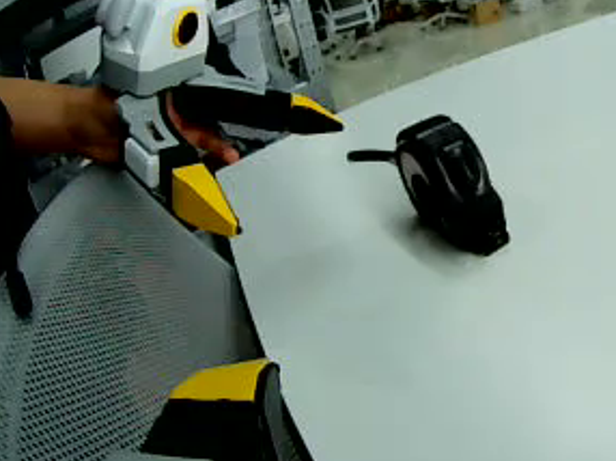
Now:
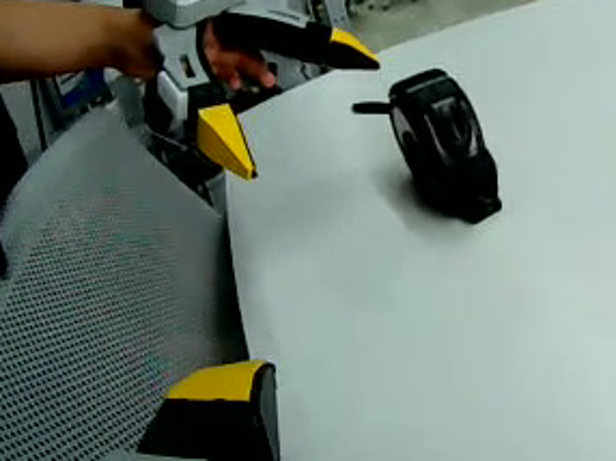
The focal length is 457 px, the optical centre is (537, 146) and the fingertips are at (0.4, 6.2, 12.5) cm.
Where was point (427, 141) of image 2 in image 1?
[439, 181]
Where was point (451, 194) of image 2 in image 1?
[461, 231]
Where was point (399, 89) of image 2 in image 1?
[408, 135]
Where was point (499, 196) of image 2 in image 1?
[506, 230]
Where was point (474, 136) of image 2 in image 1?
[482, 176]
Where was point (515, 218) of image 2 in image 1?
[524, 250]
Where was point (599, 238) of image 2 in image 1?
[604, 261]
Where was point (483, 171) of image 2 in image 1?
[491, 207]
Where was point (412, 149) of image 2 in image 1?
[421, 191]
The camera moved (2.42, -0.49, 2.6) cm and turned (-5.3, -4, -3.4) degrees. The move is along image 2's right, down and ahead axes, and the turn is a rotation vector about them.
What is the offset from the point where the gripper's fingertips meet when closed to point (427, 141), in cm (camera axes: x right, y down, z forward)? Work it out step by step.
Match in image 1: (439, 181)
Lens distortion: small
With the camera's turn undone = (439, 181) rotated by (5.3, 4, 3.4) degrees = (471, 134)
Shift in x = 471 - 427 = 44 px
Pixels from centre = 471 - 537 = -66 px
Depth = (focal length · move right - pixels from centre · move ahead) / shift = (457 · 2.42 - (-66) · 2.6) / 44 = (1105.94 - (-171.6)) / 44 = 1277.54 / 44 = 29.0 cm
Right of the camera ≈ -7.2 cm
Down from the camera ≈ -0.3 cm
From the fingertips = (right, down, depth) - fingertips = (-7.2, -0.3, 29.0) - (0.4, 6.2, 12.5) = (-7.6, -6.5, 16.5) cm
Would closing now pinch that exact spot? no
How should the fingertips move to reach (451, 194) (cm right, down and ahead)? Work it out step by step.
Match in image 1: (461, 231)
Lens distortion: small
With the camera's turn undone = (461, 231) rotated by (5.3, 4, 3.4) degrees = (491, 184)
Shift in x = 491 - 451 = 40 px
Pixels from centre = 491 - 537 = -46 px
Depth = (focal length · move right - pixels from centre · move ahead) / shift = (457 · 2.42 - (-46) · 2.6) / 40 = (1105.94 - (-119.6)) / 40 = 1225.54 / 40 = 30.6 cm
Right of the camera = (x - centre x) · depth / focal length = (451 - 537) · 30.6 / 457 = -5.8 cm
Down from the camera = (y - centre y) · depth / focal length = (194 - 146) · 30.6 / 457 = 3.2 cm
From the fingertips = (right, down, depth) - fingertips = (-5.8, 3.2, 30.6) - (0.4, 6.2, 12.5) = (-6.2, -3.0, 18.1) cm
Would closing now pinch that exact spot? no
